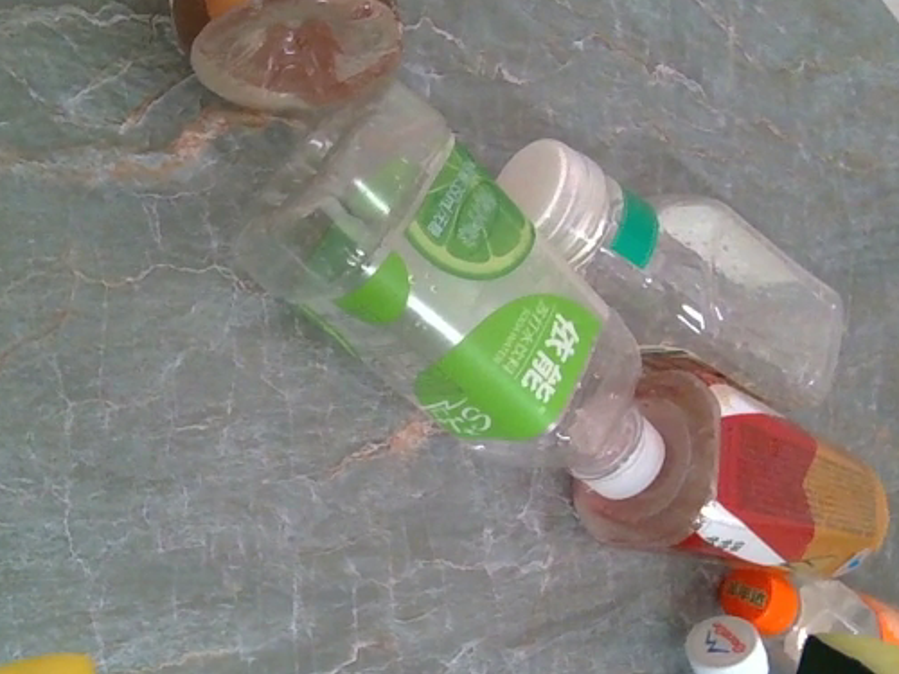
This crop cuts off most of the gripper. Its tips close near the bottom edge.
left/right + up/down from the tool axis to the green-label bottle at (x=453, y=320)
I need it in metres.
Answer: 0.002 metres right, 0.012 metres up
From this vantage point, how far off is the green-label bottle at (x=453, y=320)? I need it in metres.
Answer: 0.185 metres
